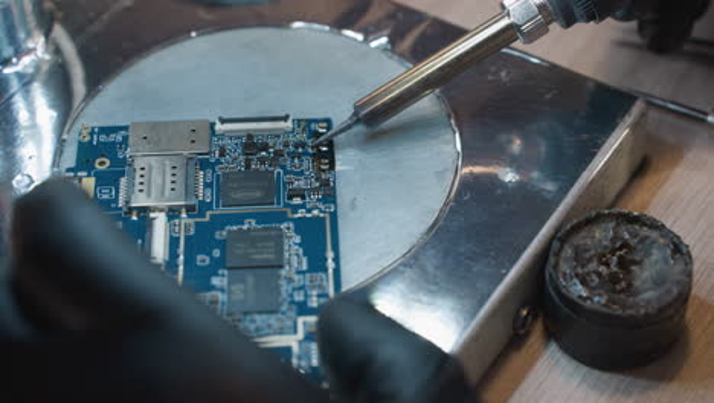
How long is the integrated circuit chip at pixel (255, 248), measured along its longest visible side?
Approx. 1.2 cm.
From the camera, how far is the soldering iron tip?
Approx. 30.0 cm.
